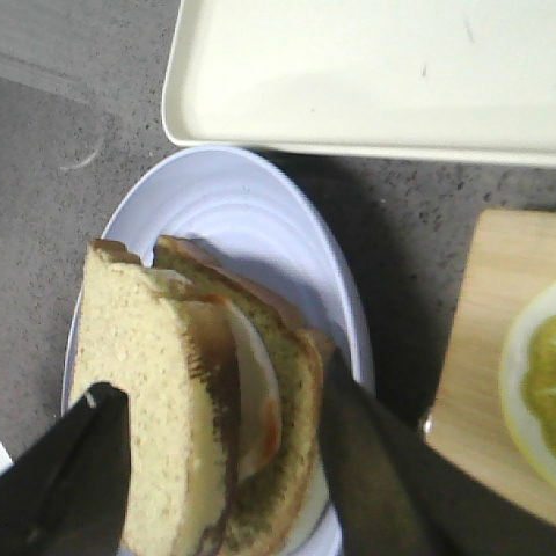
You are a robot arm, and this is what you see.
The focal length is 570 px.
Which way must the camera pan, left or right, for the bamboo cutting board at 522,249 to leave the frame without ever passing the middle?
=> left
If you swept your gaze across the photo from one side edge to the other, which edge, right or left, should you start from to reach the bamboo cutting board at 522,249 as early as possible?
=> right
